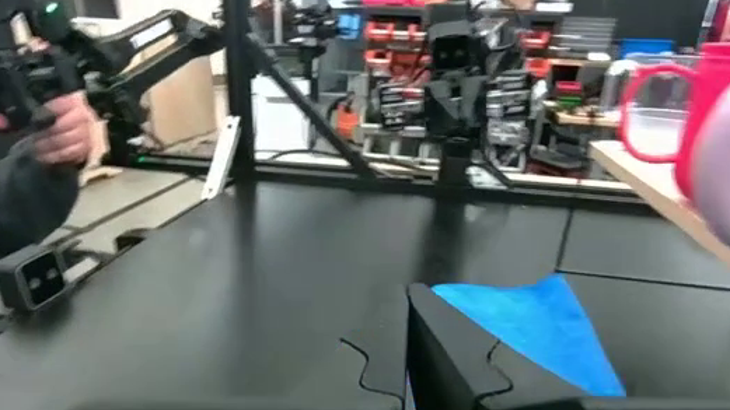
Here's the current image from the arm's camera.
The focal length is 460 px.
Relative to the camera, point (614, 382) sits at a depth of 32 centimeters.
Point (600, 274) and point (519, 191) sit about 25 centimeters from each other.
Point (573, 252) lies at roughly 55 centimeters from the camera.
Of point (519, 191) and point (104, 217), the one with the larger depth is point (104, 217).
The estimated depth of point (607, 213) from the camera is 69 centimeters.
